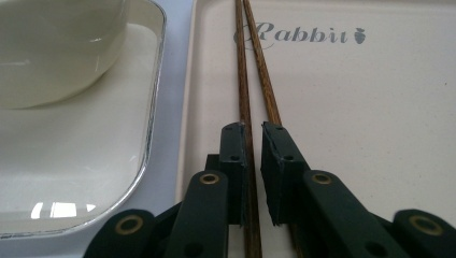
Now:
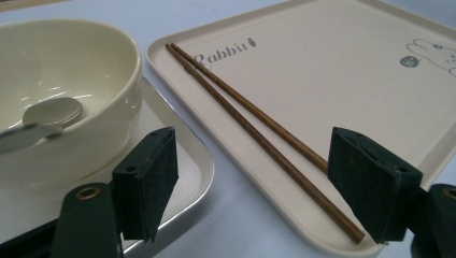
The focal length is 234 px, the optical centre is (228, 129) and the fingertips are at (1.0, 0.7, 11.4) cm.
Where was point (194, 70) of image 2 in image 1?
[243, 40]
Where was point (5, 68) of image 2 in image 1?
out of view
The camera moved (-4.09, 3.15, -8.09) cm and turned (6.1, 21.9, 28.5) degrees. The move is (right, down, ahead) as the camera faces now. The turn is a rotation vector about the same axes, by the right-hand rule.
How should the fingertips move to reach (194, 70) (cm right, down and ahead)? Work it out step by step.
In image 1: (243, 40)
Lens distortion: small
Corrected for the turn = (243, 40) rotated by (-6.1, -21.9, -28.5) degrees = (114, 87)
Parallax in x = 114 - 194 = -80 px
Pixels from centre = 114 - 228 = -114 px
Depth = (focal length × move right - pixels from centre × move ahead) / parallax = (234 × (-4.09) - (-114) × (-8.09)) / (-80) = (-957.06 - 922.26) / (-80) = -1879.32 / (-80) = 23.5 cm
Right of the camera = (x - centre x) × depth / focal length = (194 - 228) × 23.5 / 234 = -3.4 cm
Down from the camera = (y - centre y) × depth / focal length = (70 - 129) × 23.5 / 234 = -5.9 cm
Offset = (right, down, depth) - fingertips = (-3.4, -5.9, 23.5) - (1.0, 0.7, 11.4) = (-4.4, -6.6, 12.1) cm
Between the fingers? no
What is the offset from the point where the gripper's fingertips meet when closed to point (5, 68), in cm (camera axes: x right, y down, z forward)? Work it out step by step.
In image 1: out of view, so can't triangulate
Depth by eye ≈ 15.6 cm
Right of the camera = (x - centre x) × depth / focal length = (5 - 228) × 15.6 / 234 = -14.9 cm
Down from the camera = (y - centre y) × depth / focal length = (68 - 129) × 15.6 / 234 = -4.1 cm
Offset = (right, down, depth) - fingertips = (-14.9, -4.1, 15.6) - (1.0, 0.7, 11.4) = (-15.9, -4.8, 4.2) cm
Between the fingers? no
